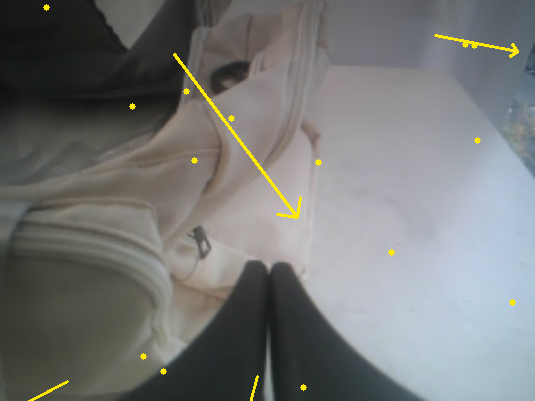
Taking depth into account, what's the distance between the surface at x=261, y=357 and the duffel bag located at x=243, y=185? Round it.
A string stretched from the surface at x=261, y=357 to the duffel bag located at x=243, y=185 would measure 0.12 m.
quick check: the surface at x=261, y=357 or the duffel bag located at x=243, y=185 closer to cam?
Of the surface at x=261, y=357 and the duffel bag located at x=243, y=185, the camera is closer to the surface at x=261, y=357.
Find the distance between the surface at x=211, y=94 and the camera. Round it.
The z-distance from the camera to the surface at x=211, y=94 is 0.25 m.
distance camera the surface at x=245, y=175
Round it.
Seen from the camera, the surface at x=245, y=175 lies at a depth of 0.19 m.
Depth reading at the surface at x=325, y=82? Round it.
The surface at x=325, y=82 appears at a camera distance of 0.61 m.
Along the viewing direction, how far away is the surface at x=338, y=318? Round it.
The surface at x=338, y=318 lies at roughly 0.30 m from the camera.
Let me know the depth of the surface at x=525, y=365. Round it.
The z-distance from the camera to the surface at x=525, y=365 is 0.28 m.
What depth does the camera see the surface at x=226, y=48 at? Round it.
By my estimate, the surface at x=226, y=48 is 0.29 m from the camera.
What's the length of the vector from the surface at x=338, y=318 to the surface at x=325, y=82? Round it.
The distance of the surface at x=338, y=318 from the surface at x=325, y=82 is about 0.40 m.
